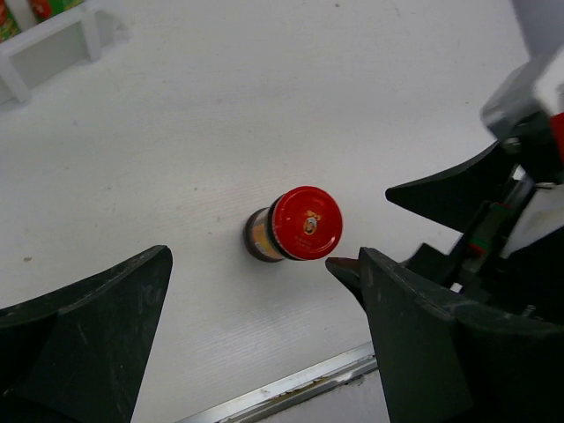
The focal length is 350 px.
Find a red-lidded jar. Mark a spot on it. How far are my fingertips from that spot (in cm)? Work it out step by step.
Where the fingertips would meet: pixel (262, 253), depth: about 14.9 cm
Red-lidded jar: pixel (300, 228), depth: about 30.1 cm
Ahead = object depth - fingertip depth = 30.1 - 14.9 = 15.2 cm
Right of the fingertips: about 2.7 cm
Down from the fingertips: about -0.5 cm
Distance = sqrt(ahead^2 + right^2 + down^2) = sqrt(15.2^2 + 2.7^2 + (-0.5)^2) = 15.4 cm
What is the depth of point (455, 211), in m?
0.253
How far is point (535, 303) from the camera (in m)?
0.159
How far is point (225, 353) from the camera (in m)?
0.395
